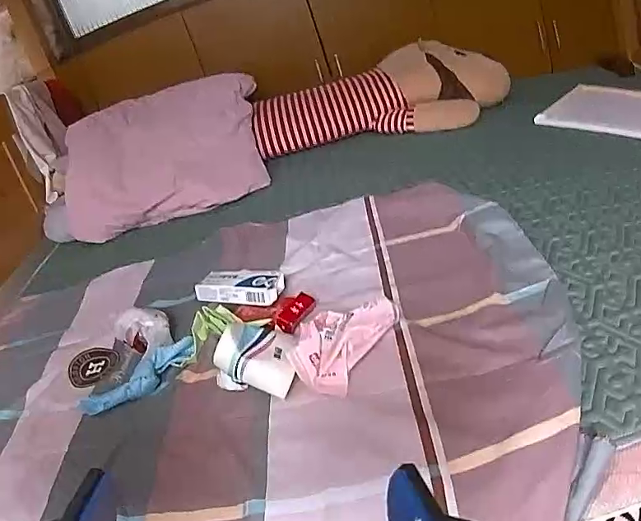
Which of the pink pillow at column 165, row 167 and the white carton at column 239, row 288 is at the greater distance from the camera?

The pink pillow

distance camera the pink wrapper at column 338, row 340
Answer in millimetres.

526 mm

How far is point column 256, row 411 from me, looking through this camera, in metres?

0.506 m

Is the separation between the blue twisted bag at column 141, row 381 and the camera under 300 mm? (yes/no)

No

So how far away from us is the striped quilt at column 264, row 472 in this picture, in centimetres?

43.2 cm

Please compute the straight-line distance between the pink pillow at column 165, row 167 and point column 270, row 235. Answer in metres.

0.406 m

